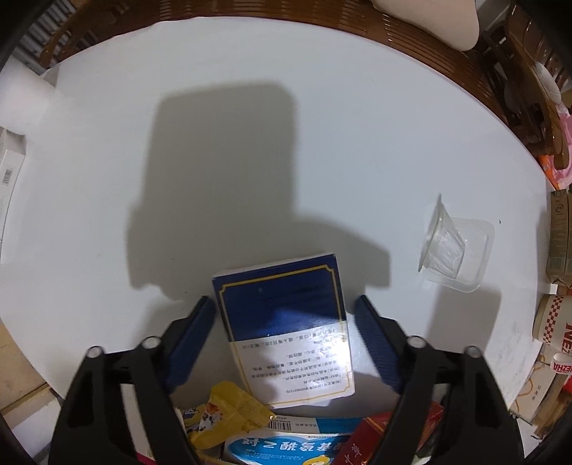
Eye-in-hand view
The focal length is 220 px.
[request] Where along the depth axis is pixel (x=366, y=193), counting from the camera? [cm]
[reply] Looks like 11.9 centimetres.
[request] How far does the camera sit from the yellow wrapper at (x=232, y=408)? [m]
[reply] Roughly 0.087 metres from the viewpoint.
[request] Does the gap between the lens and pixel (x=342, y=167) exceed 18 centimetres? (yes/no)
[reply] no
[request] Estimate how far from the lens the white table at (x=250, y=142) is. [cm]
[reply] It's about 11.8 centimetres away.
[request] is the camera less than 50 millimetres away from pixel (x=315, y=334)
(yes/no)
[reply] no
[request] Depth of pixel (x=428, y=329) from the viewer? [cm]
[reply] Its depth is about 12.0 centimetres.
